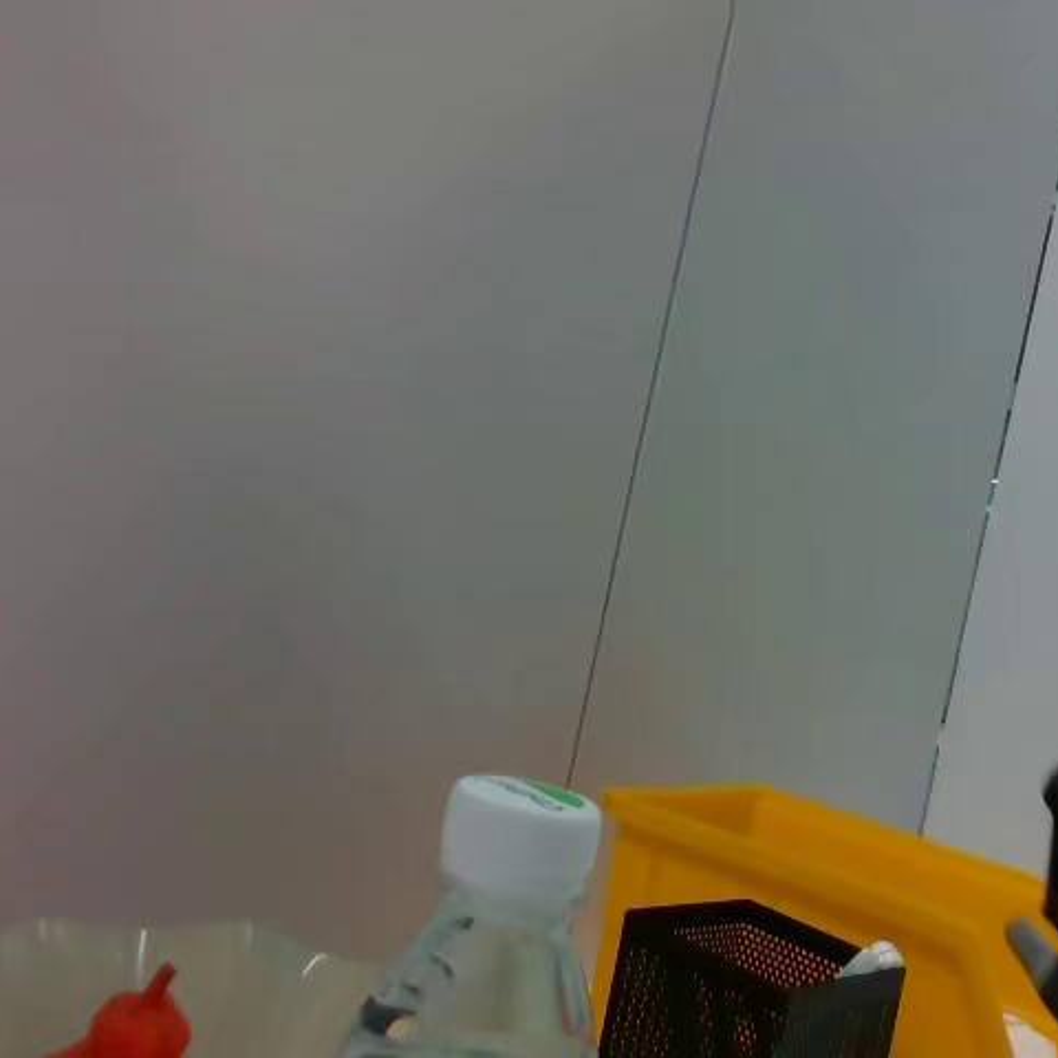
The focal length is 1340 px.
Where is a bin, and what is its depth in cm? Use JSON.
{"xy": [664, 865], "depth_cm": 59.7}
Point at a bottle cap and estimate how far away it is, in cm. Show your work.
Position in the image: (516, 836)
Opposite edges: (443, 824), (595, 853)
Apparent size = √((595 - 443)² + (853 - 824)²) = 155 px
True size ≈ 3.1 cm
Distance from the camera = focal length × true size / apparent size = 1340 × 3.1 / 155 = 26.8 cm
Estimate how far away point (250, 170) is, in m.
0.495
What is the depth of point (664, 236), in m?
0.672
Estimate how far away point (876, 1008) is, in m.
0.453
